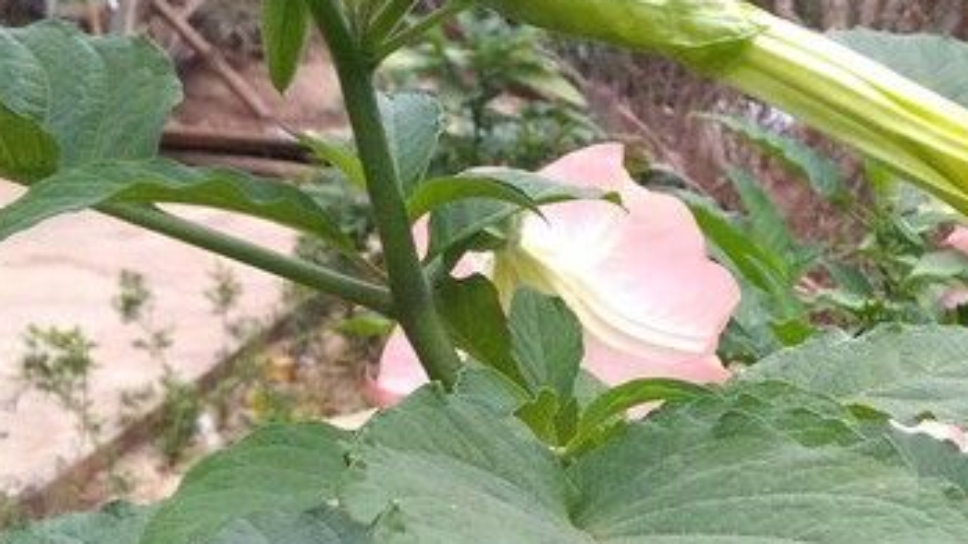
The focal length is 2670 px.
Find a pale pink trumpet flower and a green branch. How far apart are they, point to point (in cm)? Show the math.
Pale pink trumpet flower: at (608, 281), depth ≈ 106.2 cm
Green branch: at (317, 1), depth ≈ 88.9 cm
Difference in the image plane ≈ 12.1 cm
Depth difference = 106.2 − 88.9 = 17.3 cm
Straight-line distance = √(difference in the image plane² + depth difference²) = √(12.1² + 17.3²) = 21.1 cm
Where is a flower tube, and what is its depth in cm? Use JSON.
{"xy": [780, 73], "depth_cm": 91.6}
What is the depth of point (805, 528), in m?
0.769
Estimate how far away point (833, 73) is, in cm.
91.8
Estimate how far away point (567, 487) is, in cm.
81.5
